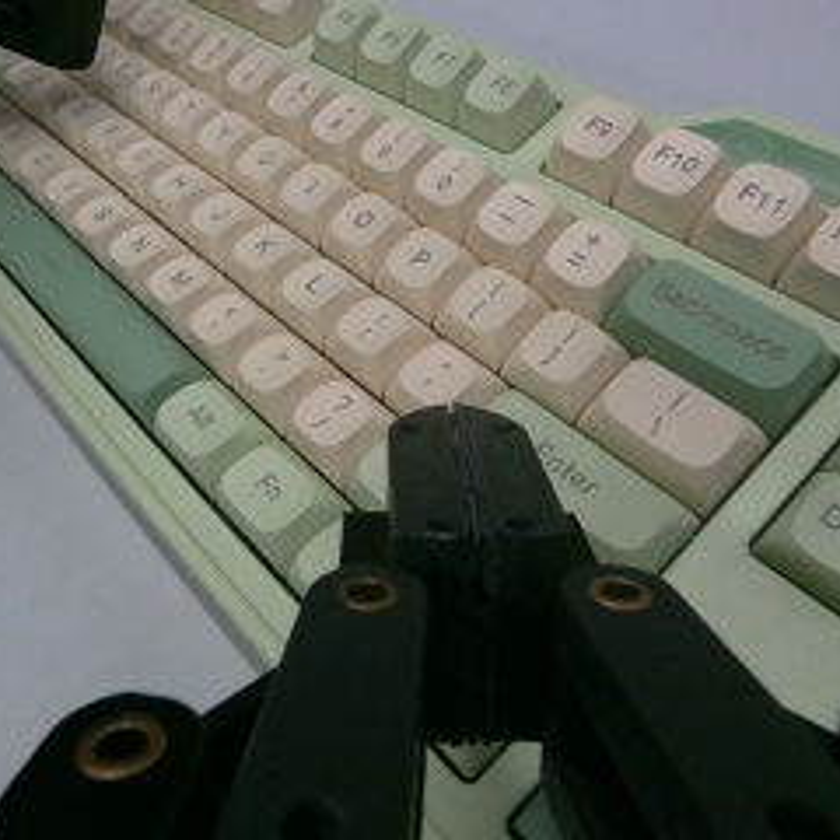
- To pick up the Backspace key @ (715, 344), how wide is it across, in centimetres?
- 1.8 centimetres.
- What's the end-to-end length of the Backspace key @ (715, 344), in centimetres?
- 3.5 centimetres.
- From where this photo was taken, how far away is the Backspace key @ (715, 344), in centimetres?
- 13.1 centimetres.
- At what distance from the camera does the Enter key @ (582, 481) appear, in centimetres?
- 12.7 centimetres.
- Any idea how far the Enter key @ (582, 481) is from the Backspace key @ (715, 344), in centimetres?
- 3.4 centimetres.
